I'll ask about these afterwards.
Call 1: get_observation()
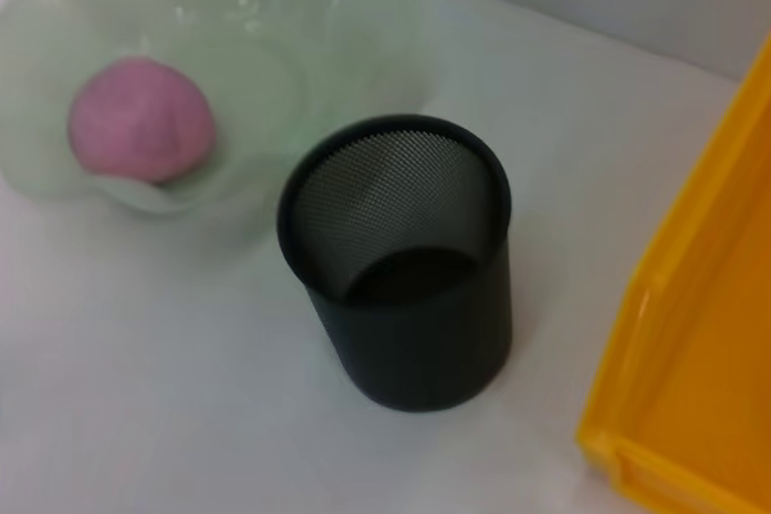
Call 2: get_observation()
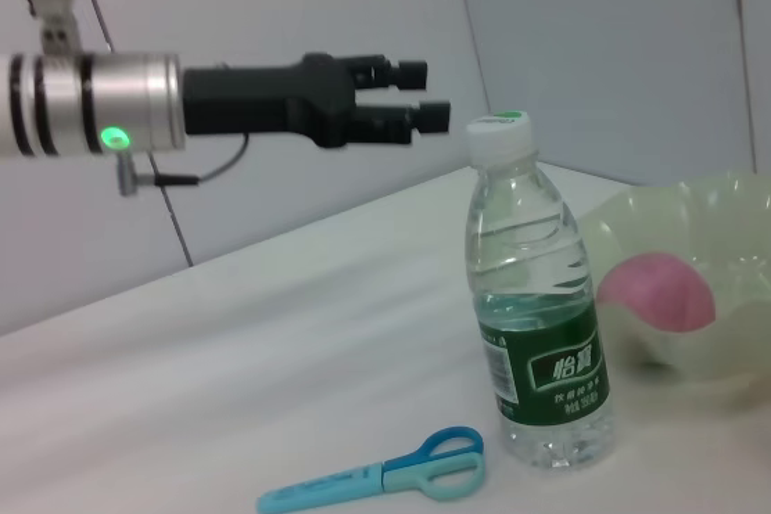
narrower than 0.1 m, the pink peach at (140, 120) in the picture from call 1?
Yes.
